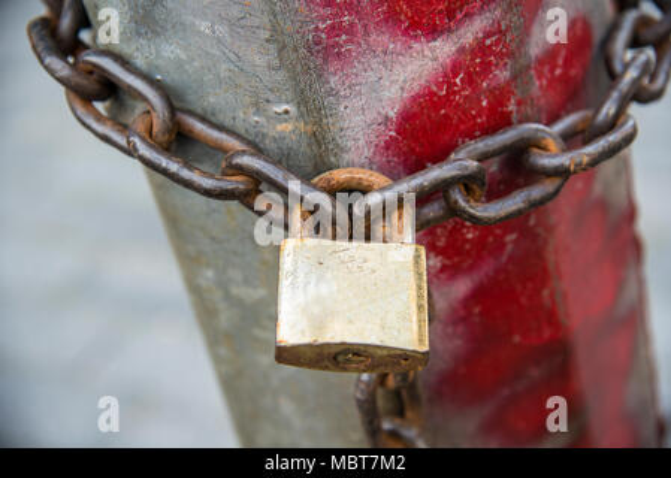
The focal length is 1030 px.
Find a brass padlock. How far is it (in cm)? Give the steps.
Pixel: (351, 296)
Edge pixels: (331, 172), (365, 371)
Apparent size = √((365 − 331)² + (371 − 172)²) = 202 px
Actual size ≈ 6.5 cm
Depth = focal length × actual size / apparent size = 1030 × 6.5 / 202 = 33.1 cm
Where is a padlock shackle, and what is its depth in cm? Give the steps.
Pixel: (354, 184)
Edge pixels: (311, 181), (405, 208)
Apparent size = √((405 − 311)² + (208 − 181)²) = 98 px
Actual size ≈ 3.3 cm
Depth = focal length × actual size / apparent size = 1030 × 3.3 / 98 = 34.7 cm
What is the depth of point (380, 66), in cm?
34.3
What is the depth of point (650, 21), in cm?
41.7
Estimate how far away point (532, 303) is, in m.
0.414
